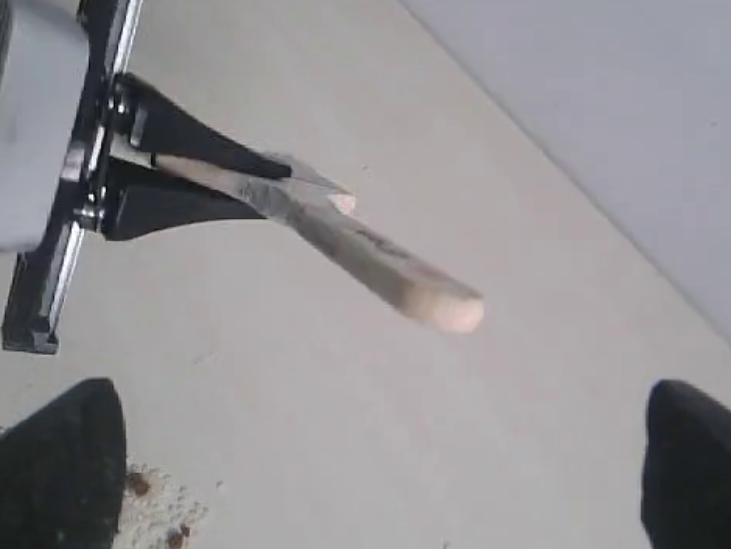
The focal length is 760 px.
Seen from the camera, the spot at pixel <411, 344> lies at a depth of 0.485 m.
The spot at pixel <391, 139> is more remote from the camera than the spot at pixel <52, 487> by 0.457 m.
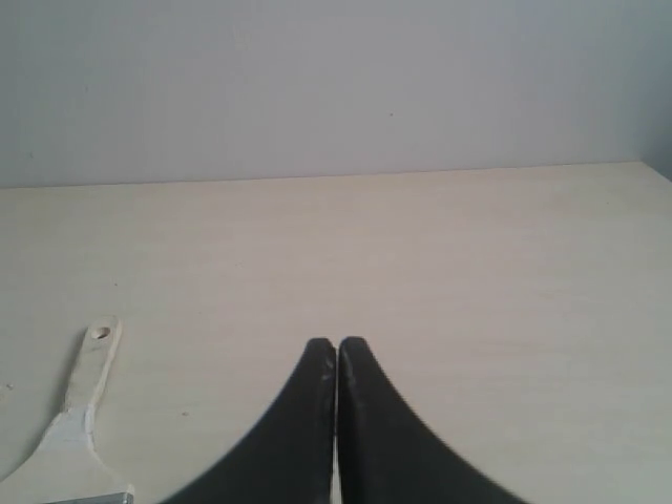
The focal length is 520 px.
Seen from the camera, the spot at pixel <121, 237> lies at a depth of 0.561 m.
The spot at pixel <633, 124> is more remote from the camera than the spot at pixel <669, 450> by 0.345 m.
